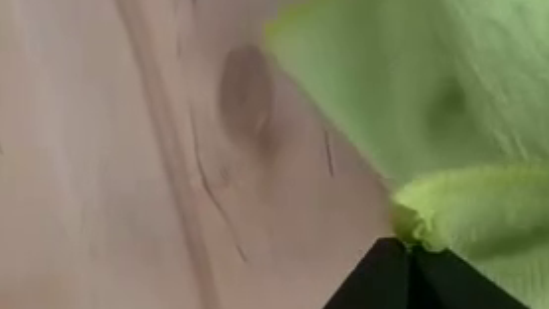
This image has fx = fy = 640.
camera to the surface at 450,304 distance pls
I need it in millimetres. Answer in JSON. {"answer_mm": 77}
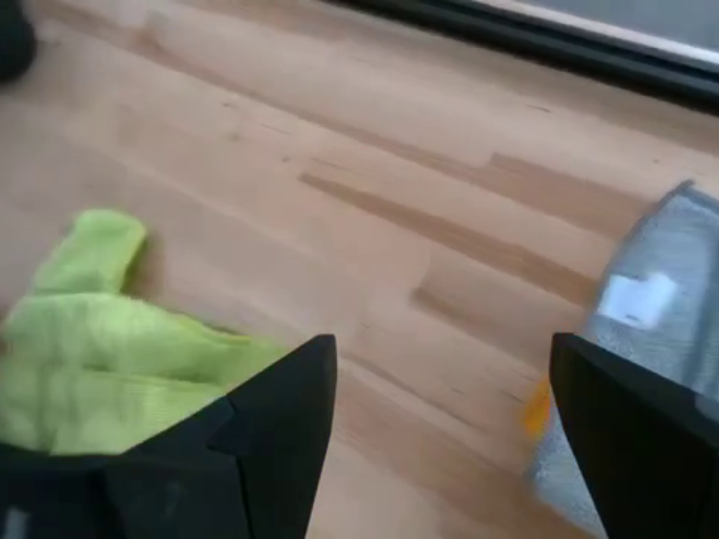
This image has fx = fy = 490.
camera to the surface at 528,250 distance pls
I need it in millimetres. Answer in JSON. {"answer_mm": 289}
